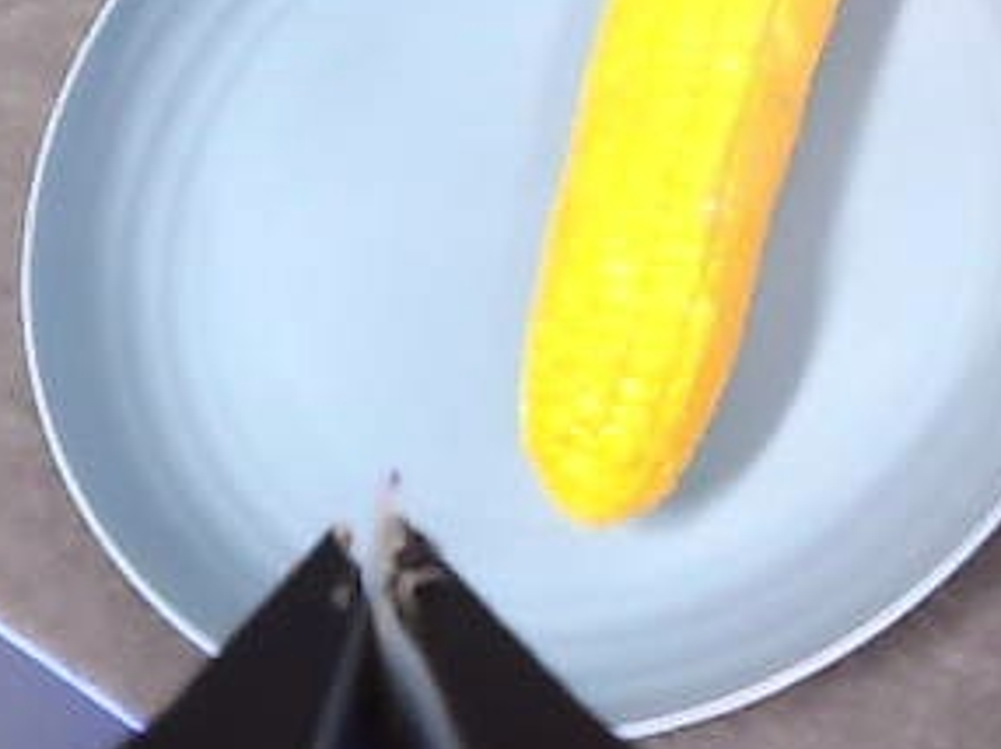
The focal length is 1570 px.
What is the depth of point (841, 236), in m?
0.276
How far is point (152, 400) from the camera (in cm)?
30.4
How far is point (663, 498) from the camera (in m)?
0.269
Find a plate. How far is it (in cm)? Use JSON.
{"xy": [246, 232], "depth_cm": 32.0}
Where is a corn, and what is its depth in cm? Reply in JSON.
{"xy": [698, 152], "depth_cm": 25.4}
